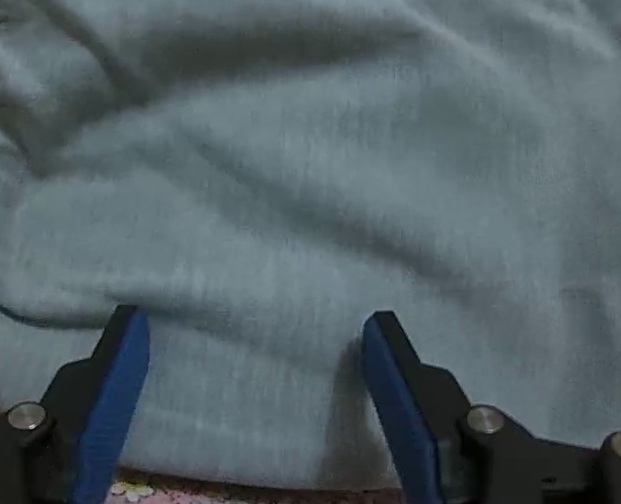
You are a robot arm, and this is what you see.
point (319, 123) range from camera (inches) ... 5.7
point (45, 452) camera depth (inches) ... 2.7
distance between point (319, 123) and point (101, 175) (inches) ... 2.5
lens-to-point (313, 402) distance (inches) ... 5.1
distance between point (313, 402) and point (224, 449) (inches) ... 1.0
